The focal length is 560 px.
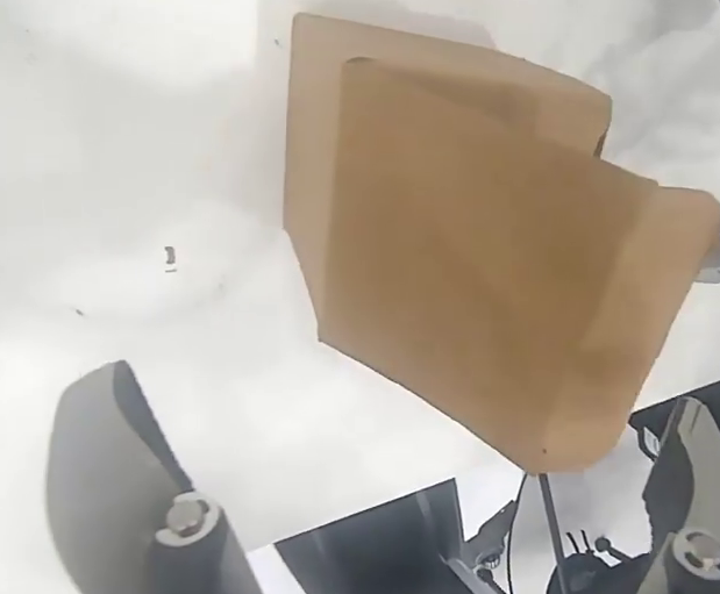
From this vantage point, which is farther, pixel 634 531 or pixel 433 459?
pixel 634 531

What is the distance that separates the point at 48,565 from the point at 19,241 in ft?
0.645

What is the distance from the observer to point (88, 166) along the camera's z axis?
0.719 ft

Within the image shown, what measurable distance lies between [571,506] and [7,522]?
1808 millimetres

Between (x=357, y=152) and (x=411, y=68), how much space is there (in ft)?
0.077

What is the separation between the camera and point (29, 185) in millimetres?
217

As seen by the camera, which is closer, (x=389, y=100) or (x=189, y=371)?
(x=389, y=100)

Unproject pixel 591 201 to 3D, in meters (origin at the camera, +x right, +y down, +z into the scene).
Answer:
(0.050, -0.021, 0.120)

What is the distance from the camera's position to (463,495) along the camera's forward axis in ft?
3.070

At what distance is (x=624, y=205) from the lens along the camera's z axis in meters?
0.116

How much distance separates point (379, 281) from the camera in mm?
157

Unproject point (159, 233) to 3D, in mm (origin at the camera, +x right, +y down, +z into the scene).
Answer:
(-77, -24, 237)

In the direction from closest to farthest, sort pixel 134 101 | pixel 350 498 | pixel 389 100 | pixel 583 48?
pixel 389 100 < pixel 134 101 < pixel 583 48 < pixel 350 498

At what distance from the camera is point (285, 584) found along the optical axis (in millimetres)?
939

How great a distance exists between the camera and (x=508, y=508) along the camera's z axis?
39.72 inches

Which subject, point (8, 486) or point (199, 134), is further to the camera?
point (8, 486)

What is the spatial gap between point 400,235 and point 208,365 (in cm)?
15.8

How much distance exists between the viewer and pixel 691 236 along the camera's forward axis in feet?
0.380

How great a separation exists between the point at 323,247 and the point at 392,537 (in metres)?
0.776

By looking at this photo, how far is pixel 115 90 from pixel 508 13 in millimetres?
144

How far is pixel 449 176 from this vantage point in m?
0.137

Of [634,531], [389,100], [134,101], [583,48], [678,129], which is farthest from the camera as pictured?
[634,531]

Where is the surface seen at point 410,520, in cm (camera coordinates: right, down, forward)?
(7.7, 35.9, 86.0)
